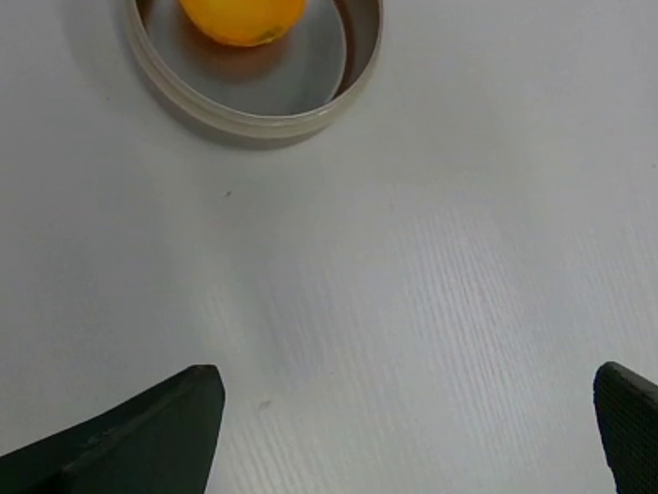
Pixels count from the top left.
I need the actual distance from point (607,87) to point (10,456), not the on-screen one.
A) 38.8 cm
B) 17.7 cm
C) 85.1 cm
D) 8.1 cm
A
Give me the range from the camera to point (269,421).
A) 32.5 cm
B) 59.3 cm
A
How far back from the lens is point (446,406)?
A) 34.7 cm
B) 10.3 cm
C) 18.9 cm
A
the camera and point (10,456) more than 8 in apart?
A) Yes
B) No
B
